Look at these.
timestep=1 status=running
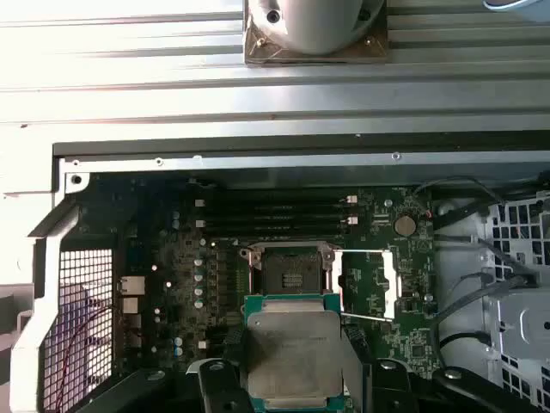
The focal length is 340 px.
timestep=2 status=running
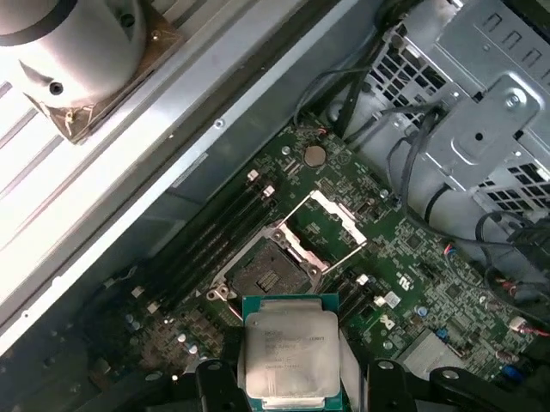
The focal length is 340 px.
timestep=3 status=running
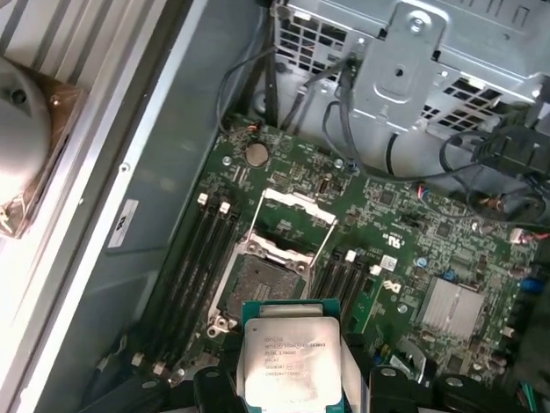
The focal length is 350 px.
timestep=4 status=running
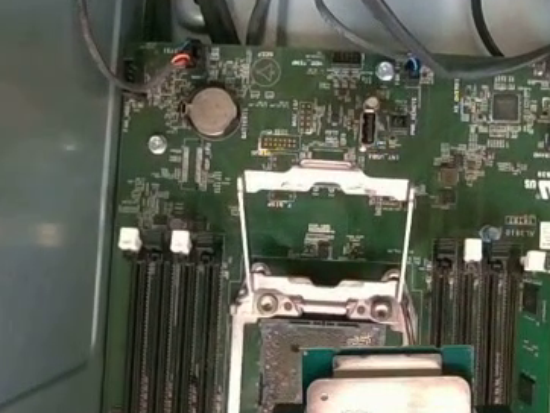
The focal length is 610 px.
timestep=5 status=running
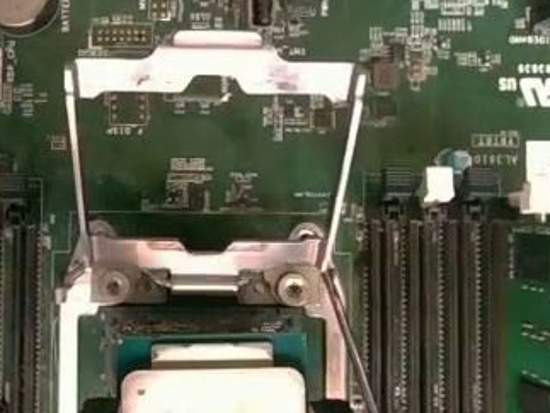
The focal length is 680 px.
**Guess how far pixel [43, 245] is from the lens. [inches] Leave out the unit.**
6.9

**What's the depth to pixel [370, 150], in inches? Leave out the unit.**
7.4

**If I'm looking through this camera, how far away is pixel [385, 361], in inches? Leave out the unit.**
7.3

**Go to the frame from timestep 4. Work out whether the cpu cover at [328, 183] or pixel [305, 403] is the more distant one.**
cpu cover at [328, 183]

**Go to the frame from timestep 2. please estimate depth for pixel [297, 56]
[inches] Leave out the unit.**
6.9

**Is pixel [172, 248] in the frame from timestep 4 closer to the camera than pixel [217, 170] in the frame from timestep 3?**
yes

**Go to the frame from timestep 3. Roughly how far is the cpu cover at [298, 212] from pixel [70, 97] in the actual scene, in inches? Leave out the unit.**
9.7

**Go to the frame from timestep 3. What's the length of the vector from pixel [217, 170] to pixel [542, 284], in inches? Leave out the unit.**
11.8

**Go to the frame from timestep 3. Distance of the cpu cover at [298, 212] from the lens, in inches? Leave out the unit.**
12.3

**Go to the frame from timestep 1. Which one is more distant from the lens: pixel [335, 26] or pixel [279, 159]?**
pixel [335, 26]

